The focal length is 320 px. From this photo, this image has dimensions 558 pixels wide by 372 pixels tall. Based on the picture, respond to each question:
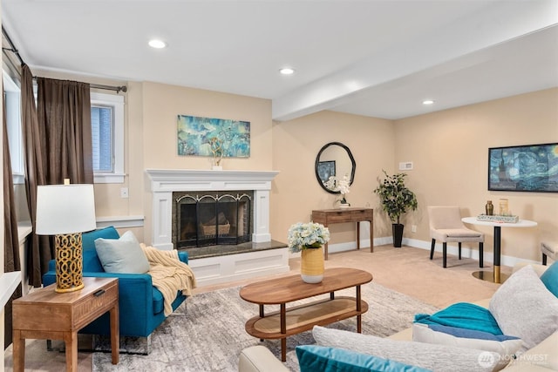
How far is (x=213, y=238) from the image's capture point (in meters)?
4.49

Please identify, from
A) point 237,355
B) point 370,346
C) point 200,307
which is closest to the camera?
point 370,346

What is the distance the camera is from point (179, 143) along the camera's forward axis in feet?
13.9

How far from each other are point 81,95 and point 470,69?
4.31 meters

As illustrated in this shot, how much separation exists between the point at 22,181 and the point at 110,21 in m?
1.95

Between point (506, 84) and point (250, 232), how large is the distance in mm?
3876

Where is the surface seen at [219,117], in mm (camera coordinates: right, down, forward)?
(-827, -954, 4500)

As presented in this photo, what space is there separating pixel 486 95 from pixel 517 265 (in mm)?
3225

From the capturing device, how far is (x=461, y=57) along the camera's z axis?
8.31 feet

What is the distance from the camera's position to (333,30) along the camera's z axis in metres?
2.70

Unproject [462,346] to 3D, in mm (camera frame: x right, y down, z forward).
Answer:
(644, 563, 1141)

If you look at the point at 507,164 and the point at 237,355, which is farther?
the point at 507,164

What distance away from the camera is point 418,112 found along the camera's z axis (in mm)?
5770

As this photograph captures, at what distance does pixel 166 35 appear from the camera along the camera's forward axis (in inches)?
109

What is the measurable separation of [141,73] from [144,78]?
189 millimetres

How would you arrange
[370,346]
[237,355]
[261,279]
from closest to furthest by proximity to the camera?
[370,346]
[237,355]
[261,279]

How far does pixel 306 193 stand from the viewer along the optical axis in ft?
17.8

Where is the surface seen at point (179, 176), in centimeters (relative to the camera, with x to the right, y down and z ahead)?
(-125, -12, 405)

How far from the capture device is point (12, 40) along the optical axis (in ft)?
9.32

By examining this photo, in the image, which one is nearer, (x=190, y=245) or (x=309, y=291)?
(x=309, y=291)

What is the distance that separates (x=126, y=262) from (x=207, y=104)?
2512mm

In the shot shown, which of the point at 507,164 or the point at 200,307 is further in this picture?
the point at 507,164

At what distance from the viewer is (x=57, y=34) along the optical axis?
2.78m
